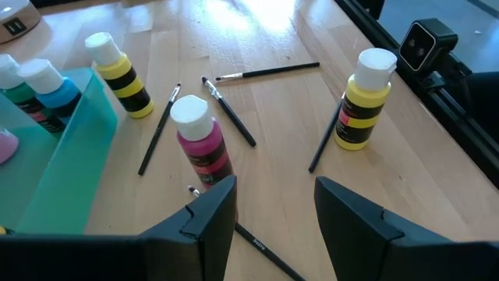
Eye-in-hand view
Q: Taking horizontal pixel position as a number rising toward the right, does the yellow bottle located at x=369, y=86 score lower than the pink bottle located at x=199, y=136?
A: no
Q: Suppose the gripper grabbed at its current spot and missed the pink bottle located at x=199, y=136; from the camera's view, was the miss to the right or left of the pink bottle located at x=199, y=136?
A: right
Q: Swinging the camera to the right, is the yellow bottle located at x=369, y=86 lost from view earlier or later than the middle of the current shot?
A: later
